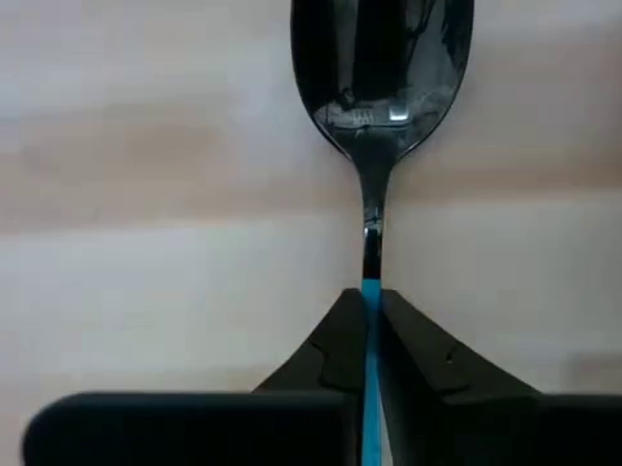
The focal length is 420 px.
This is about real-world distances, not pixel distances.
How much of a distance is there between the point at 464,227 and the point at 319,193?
0.041 metres

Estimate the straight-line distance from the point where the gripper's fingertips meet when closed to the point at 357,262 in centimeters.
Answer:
1.5

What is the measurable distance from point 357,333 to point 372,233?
35 mm

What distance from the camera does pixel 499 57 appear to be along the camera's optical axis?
0.110m

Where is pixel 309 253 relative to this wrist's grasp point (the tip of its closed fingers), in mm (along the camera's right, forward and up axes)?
(-16, 12, 13)

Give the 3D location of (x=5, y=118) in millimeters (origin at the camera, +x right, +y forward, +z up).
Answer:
(-93, 132, 35)

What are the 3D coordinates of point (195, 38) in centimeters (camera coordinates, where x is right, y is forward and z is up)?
(-3.3, 12.2, 5.6)

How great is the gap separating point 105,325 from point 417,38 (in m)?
0.119

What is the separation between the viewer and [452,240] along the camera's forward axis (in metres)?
0.114

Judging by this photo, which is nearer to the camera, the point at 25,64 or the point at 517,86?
the point at 517,86

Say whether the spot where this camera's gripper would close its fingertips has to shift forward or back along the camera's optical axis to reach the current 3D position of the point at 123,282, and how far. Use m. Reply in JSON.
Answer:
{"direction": "forward", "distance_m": 0.021}

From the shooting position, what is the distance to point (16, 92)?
0.131 m

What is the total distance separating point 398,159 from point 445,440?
6.8cm

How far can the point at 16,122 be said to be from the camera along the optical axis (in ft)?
0.432

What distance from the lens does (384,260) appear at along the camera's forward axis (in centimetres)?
11.7

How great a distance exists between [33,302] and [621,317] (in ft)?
0.561

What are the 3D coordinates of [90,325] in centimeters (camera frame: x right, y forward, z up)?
(-6.7, 13.1, -2.8)

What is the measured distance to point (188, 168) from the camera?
124 mm

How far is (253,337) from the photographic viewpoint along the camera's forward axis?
4.87 inches

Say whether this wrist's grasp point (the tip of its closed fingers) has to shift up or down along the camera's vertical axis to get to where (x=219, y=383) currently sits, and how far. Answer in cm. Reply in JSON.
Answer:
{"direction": "down", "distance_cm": 2.6}

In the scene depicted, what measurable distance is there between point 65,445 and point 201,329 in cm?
8.9

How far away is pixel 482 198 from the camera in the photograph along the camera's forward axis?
112 millimetres

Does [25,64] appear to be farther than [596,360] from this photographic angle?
Yes

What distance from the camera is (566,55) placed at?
10.7cm
